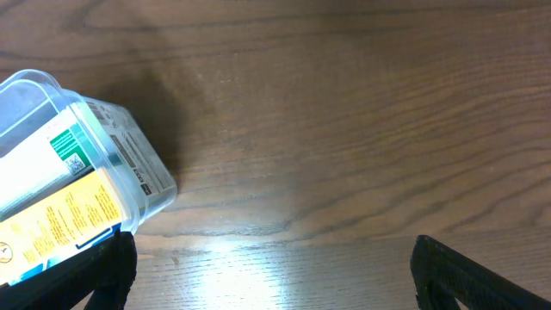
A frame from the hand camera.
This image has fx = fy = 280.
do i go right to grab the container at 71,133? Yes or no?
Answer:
no
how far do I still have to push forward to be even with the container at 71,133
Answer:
10.8 cm
